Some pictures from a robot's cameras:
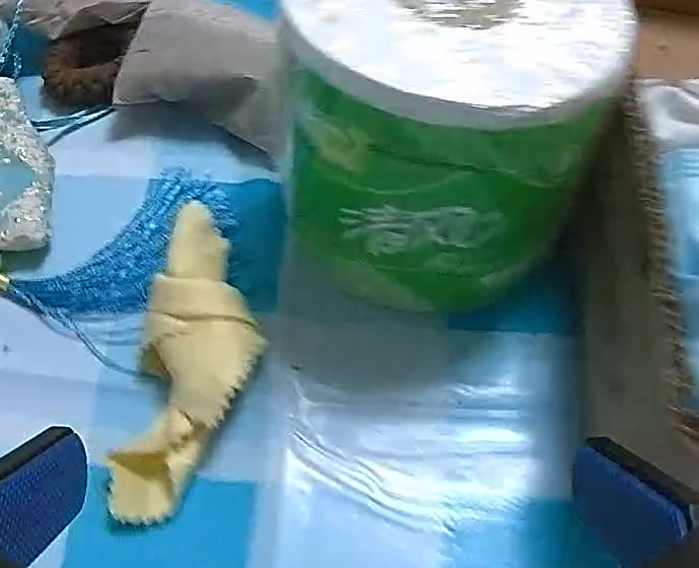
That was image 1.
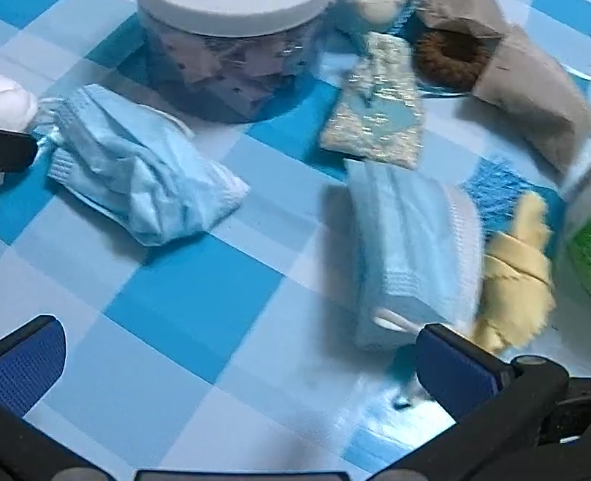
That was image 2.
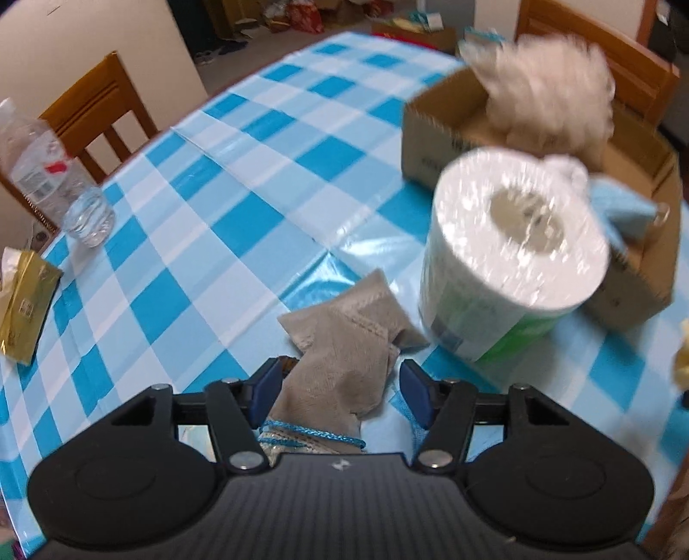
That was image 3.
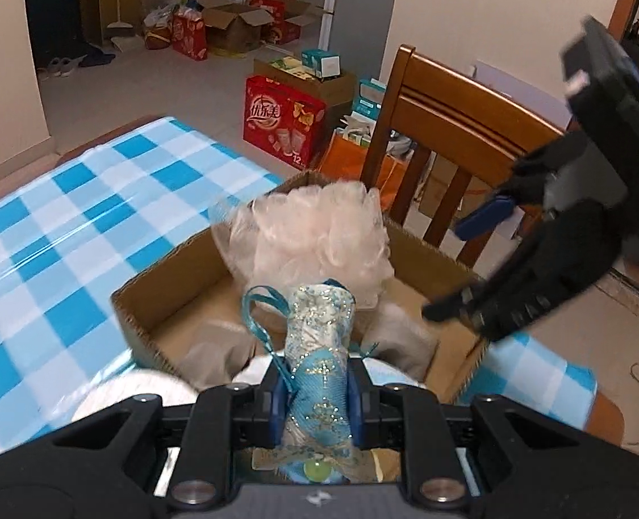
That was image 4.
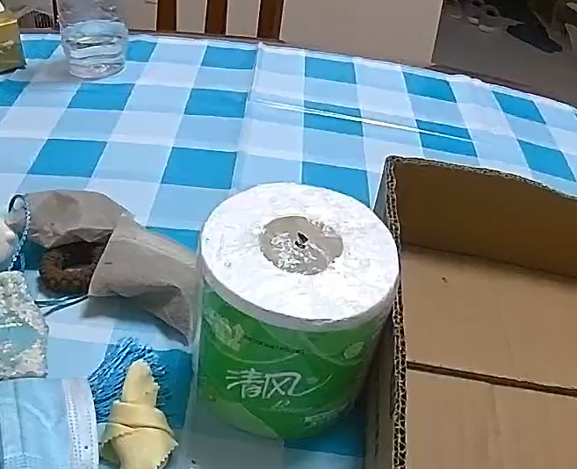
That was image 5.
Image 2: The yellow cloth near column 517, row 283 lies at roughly 0.211m from the camera.
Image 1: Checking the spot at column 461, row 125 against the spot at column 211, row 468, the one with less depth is the spot at column 461, row 125.
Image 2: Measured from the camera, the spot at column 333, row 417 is 0.201m away.
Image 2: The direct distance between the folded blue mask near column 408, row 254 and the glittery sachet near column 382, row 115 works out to 0.087m.
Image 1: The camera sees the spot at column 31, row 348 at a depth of 0.234m.
